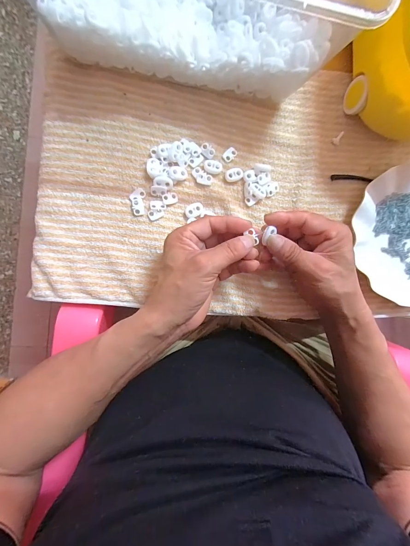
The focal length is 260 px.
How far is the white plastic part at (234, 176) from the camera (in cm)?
31.7
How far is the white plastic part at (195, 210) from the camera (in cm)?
31.2
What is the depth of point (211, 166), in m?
0.310
